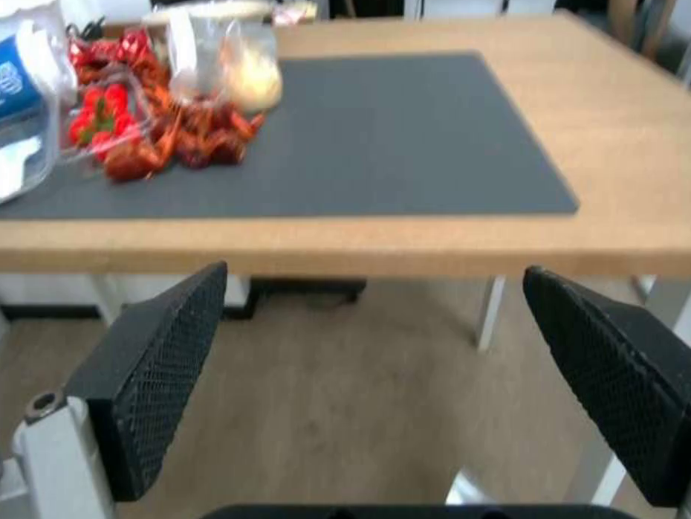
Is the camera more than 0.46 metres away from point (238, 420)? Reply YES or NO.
YES.
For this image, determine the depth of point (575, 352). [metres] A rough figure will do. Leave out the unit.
0.10
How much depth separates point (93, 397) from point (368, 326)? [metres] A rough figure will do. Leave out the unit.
1.15
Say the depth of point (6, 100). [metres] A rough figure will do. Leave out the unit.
0.45
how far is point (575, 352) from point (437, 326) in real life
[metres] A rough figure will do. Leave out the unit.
1.14
